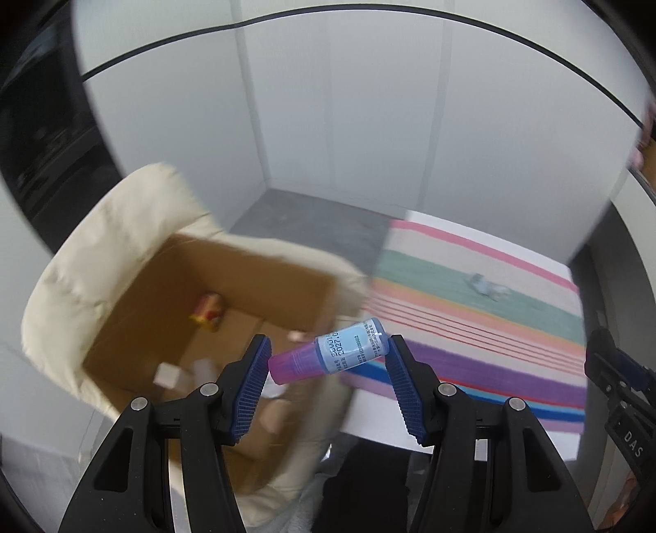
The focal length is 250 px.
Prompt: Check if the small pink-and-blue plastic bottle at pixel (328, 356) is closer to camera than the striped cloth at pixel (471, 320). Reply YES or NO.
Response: YES

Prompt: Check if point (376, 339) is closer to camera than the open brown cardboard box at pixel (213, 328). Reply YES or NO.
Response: YES

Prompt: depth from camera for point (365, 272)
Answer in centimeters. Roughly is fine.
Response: 106 centimeters

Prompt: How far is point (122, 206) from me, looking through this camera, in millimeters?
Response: 364 millimeters

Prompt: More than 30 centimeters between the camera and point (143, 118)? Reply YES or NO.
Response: YES

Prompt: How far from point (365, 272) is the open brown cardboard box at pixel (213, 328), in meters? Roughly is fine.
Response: 0.72 meters

